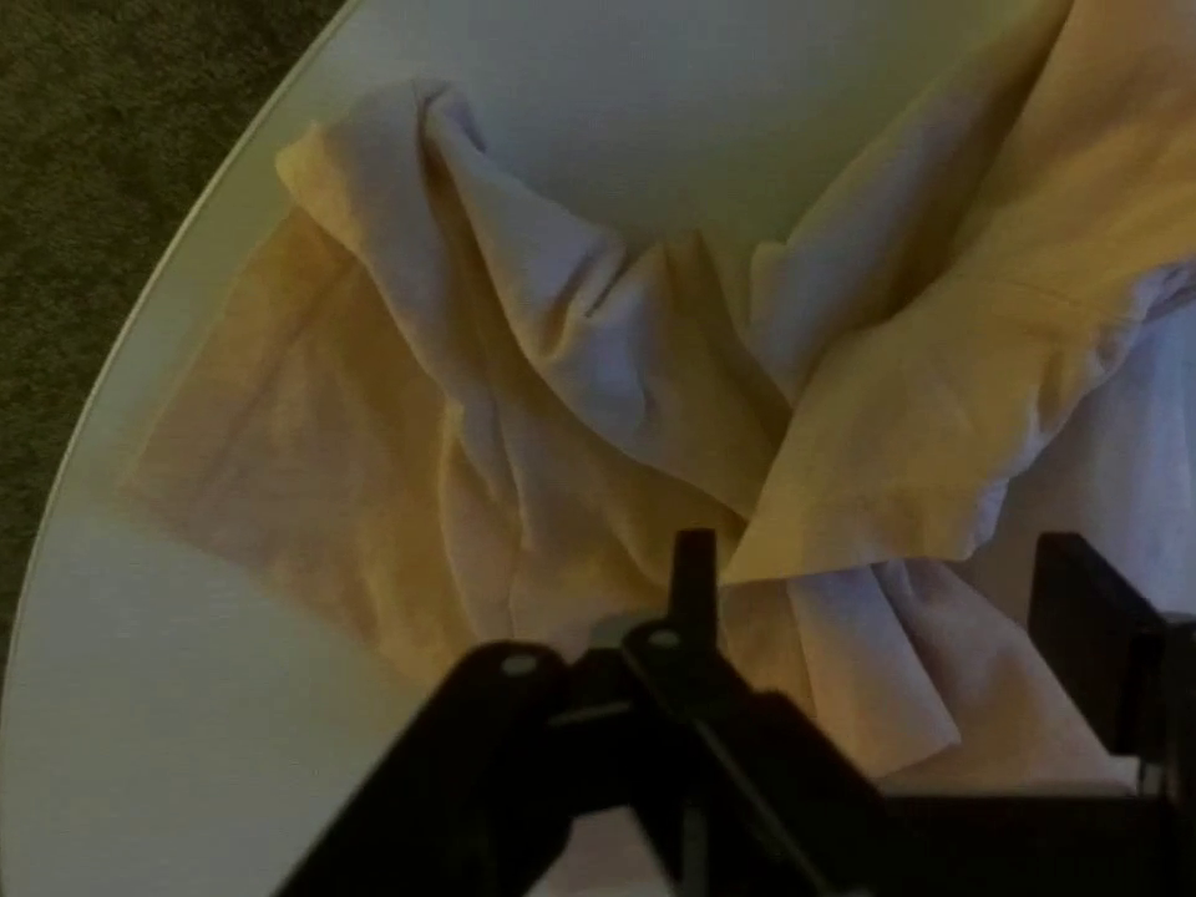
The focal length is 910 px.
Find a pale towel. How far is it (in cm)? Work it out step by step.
Location: (493, 394)
Edge pixels: (285, 221), (1181, 420)
Apparent span = sqrt((1181 - 285)**2 + (420 - 221)**2) = 918 px
Real span ~ 24.9 cm
Distance from the camera = focal length * real span / apparent span = 910 * 24.9 / 918 = 24.7 cm
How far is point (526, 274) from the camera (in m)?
0.22
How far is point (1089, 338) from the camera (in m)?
0.20
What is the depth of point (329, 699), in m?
0.34
